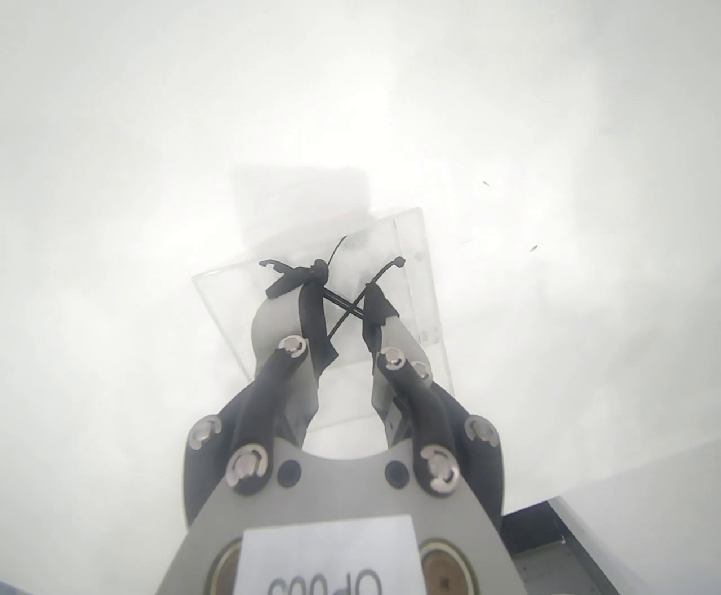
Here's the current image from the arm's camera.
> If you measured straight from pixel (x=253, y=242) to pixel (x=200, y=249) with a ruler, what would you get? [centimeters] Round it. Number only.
3
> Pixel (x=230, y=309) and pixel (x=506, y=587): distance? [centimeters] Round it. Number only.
15
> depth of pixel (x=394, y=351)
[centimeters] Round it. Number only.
9
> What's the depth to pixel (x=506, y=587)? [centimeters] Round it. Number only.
4
